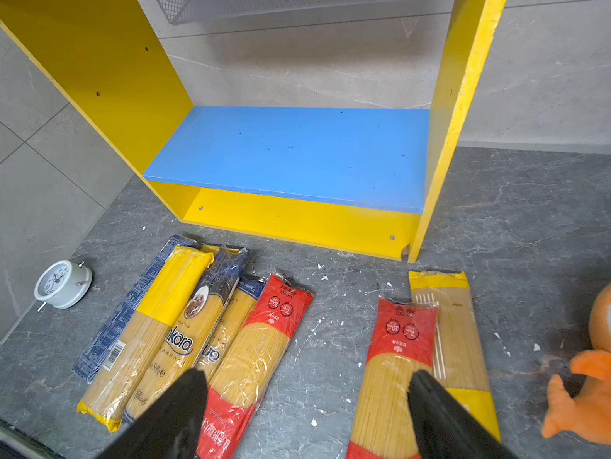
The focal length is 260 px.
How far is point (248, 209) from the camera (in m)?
0.571
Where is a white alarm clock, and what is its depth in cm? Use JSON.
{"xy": [64, 282], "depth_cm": 50.7}
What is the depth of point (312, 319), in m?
0.434
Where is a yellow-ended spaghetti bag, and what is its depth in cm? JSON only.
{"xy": [110, 390], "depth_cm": 37.7}
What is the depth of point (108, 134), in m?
0.420
